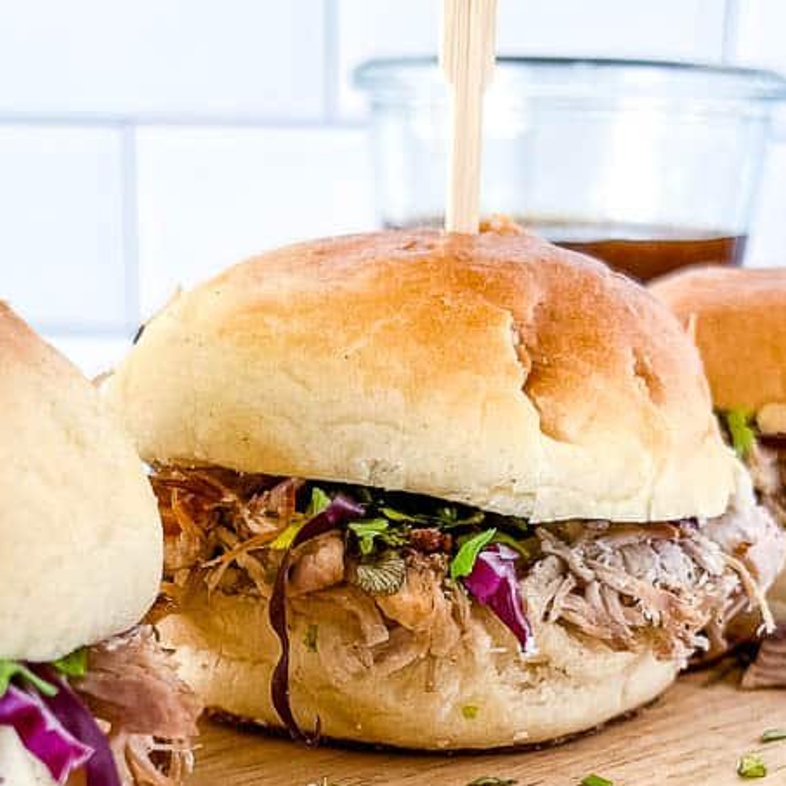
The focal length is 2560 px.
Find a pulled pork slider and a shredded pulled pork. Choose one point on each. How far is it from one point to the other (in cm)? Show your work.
Pulled pork slider: pixel (436, 493), depth ≈ 29.8 cm
Shredded pulled pork: pixel (438, 611), depth ≈ 29.7 cm
Gap in the image plane ≈ 1.4 cm
Depth gap = 29.8 - 29.7 = 0.1 cm
Total distance = sqrt(gap in the image plane^2 + depth gap^2) = sqrt(1.4^2 + 0.1^2) = 1.4 cm
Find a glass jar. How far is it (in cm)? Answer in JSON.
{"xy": [587, 153], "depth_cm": 44.1}
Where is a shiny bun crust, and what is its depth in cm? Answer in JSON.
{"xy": [436, 377], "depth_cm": 29.6}
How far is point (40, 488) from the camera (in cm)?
24.7
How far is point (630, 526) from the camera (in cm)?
31.2
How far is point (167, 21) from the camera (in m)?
0.492
